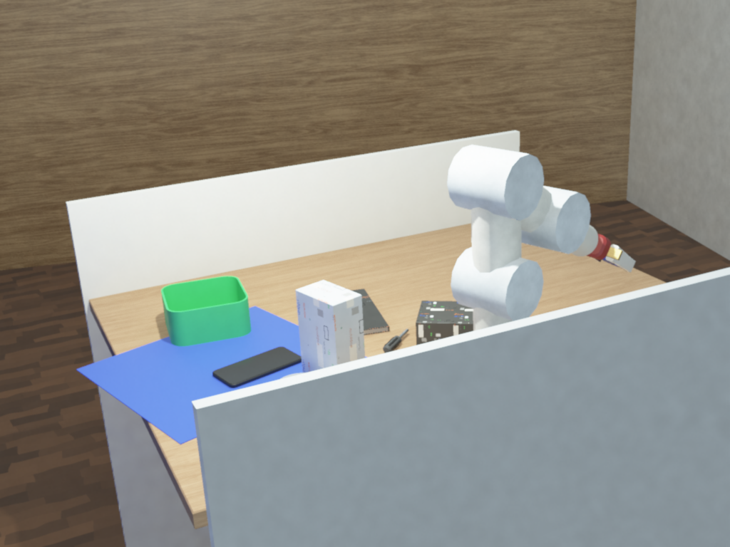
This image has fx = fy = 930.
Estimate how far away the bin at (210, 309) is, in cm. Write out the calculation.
Actual size ≈ 15.9 cm
Edges: (164, 317), (248, 304)
Size in pixels = √((248 − 164)² + (317 − 304)²) = 85 px
Depth = focal length × actual size / size in pixels = 930 × 15.9 / 85 = 174.0 cm
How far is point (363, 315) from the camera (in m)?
1.83
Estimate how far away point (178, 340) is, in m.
1.76
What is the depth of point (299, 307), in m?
1.56
